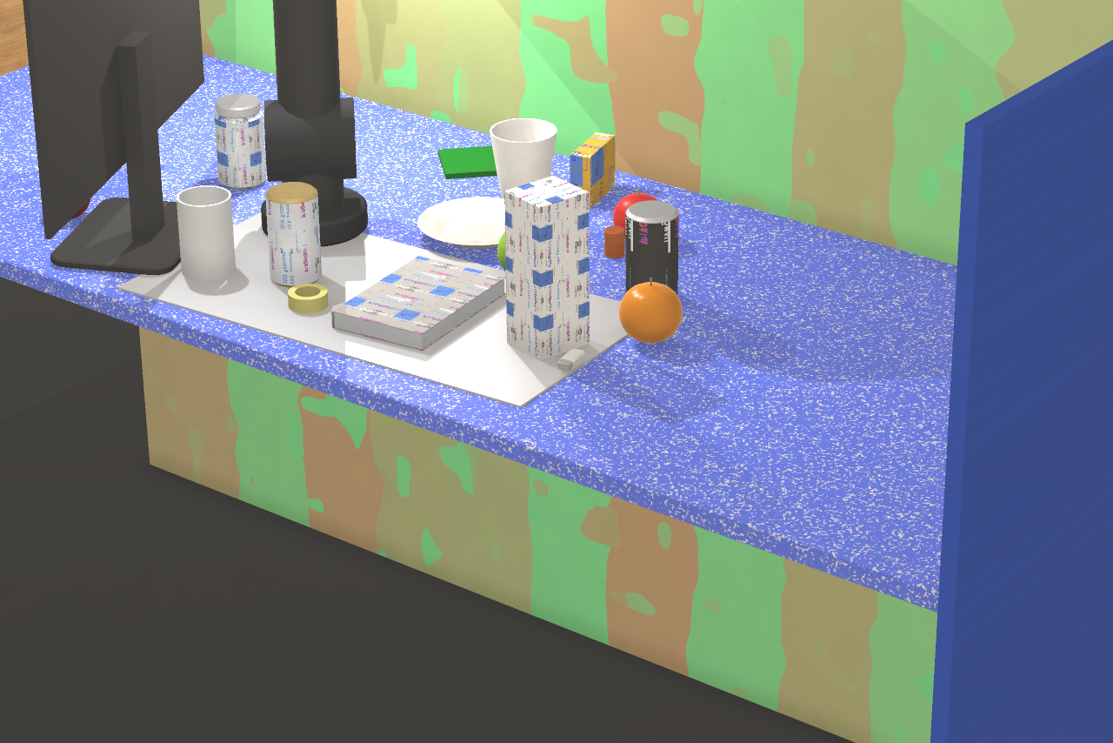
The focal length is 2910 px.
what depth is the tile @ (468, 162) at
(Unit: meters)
4.07 m.

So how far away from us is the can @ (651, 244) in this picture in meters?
3.61 m.

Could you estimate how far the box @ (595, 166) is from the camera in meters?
3.93 m.

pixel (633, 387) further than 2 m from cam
Yes.

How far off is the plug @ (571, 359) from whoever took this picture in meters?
3.48 m.

